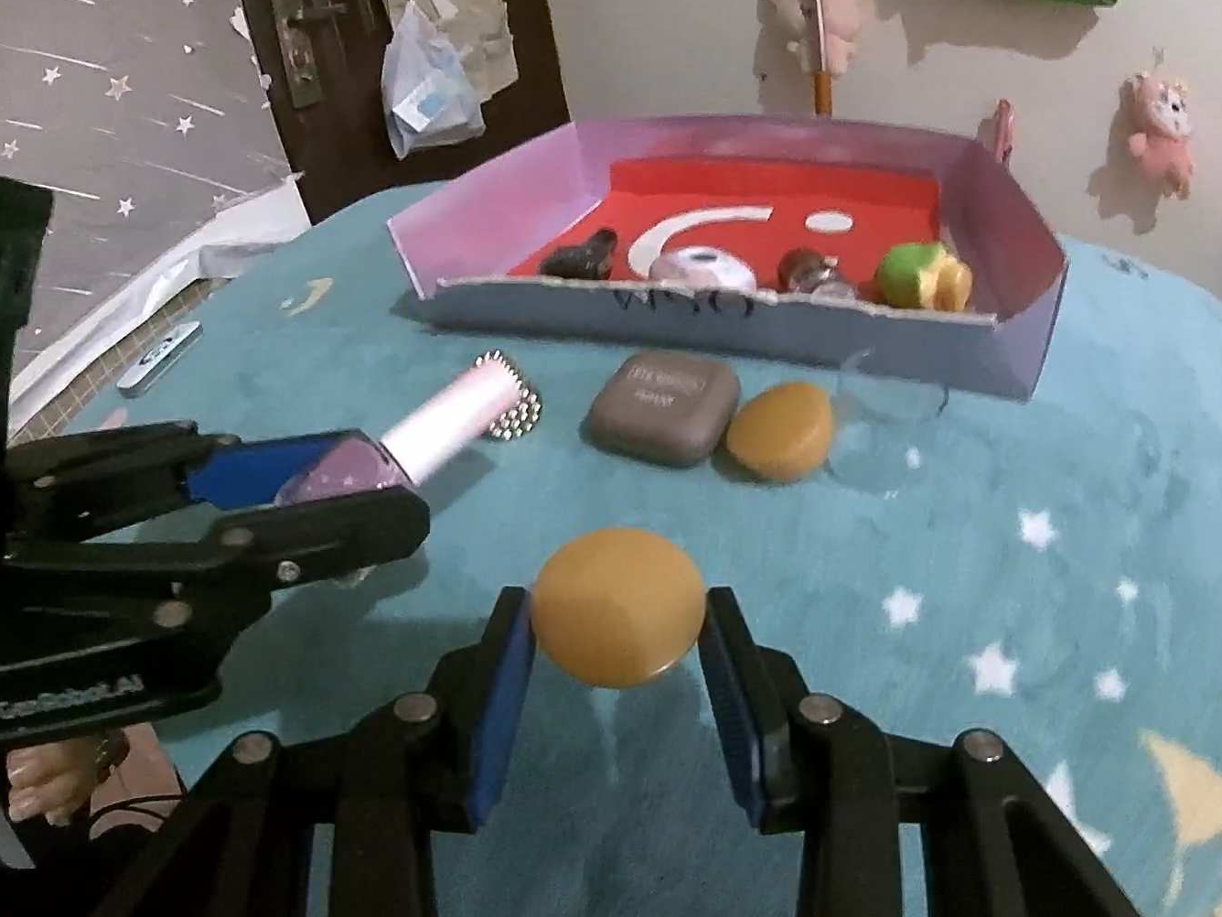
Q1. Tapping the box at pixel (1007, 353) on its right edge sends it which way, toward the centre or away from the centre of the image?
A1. toward the centre

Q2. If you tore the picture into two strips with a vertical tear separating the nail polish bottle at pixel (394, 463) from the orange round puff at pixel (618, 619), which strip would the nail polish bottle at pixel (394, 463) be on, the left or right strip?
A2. left

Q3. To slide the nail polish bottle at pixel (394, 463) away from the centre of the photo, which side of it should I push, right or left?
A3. right

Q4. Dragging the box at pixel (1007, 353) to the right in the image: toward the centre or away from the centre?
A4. away from the centre

